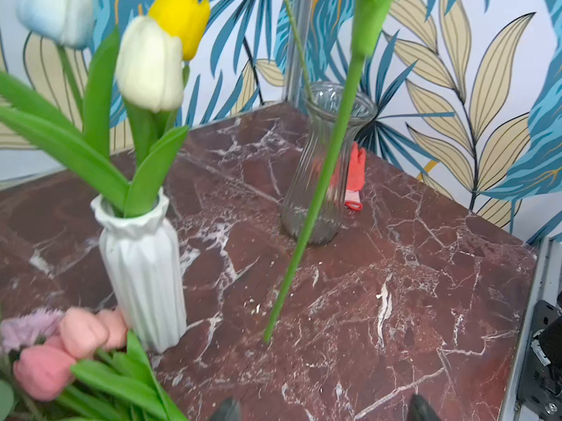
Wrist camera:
If the two objects were slid sideways until they lined up along the camera's line of sight, which would block the other from view, the white ribbed vase near (139, 242) or the white tulip near (148, 68)? Answer in JSON.
=> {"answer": "the white tulip"}
Suppose the image were accidentally flipped top-to-bottom. On which side of centre would the white ribbed vase near (139, 242) then be, left or right? Answer in JSON.
=> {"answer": "left"}
Which image direction, right or left, takes a centred tool toward the white ribbed vase near (139, 242)? Answer in JSON.
=> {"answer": "left"}
